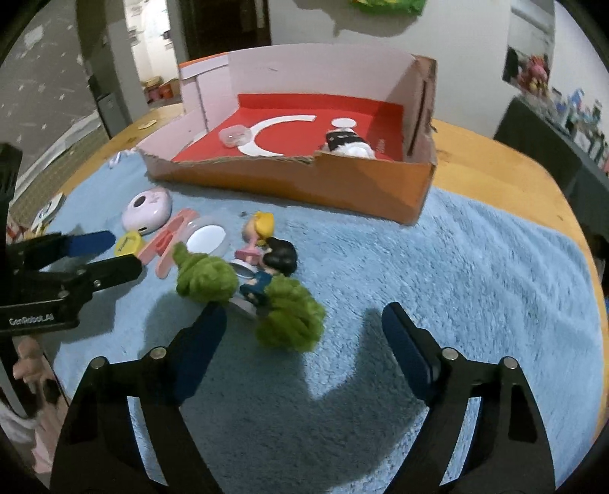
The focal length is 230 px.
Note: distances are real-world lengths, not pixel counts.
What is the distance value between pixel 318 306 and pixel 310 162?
80mm

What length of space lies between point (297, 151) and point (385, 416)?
0.763ft

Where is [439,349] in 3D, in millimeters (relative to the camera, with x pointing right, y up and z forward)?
(51, -38, 71)

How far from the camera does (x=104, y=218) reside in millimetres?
193

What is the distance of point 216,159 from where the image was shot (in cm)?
14.9

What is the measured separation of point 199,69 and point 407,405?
0.38 meters

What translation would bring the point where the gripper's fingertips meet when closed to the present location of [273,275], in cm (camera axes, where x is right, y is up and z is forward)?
(-1.8, 2.0, 0.4)

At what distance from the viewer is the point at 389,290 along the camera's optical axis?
0.435 feet

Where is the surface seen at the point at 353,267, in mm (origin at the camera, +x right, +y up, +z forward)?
(31, -13, 145)

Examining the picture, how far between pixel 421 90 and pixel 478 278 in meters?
0.18

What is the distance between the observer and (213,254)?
0.14 metres

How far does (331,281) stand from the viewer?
0.14 metres

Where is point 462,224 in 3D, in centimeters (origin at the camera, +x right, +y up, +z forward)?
(13.0, 1.8, 16.0)

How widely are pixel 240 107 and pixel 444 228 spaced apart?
341 mm

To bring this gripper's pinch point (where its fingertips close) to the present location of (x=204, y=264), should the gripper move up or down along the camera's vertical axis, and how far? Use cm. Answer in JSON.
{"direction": "up", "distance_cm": 2.7}

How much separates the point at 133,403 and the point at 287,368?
9.5 cm

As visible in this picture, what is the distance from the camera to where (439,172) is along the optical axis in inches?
8.42

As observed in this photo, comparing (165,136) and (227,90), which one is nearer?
(165,136)

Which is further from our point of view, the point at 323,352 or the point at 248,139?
the point at 248,139

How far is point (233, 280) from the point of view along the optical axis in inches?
4.83

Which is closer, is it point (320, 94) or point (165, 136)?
point (165, 136)

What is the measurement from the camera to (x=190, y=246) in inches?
6.26

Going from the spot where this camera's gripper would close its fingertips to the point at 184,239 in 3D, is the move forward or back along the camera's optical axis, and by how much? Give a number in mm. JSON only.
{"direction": "forward", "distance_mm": 32}

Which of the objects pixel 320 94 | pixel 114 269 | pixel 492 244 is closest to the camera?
pixel 114 269

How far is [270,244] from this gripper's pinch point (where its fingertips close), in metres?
0.04

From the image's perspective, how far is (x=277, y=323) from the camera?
102mm

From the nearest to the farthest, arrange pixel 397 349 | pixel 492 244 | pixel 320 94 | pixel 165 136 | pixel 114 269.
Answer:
pixel 397 349, pixel 114 269, pixel 492 244, pixel 165 136, pixel 320 94
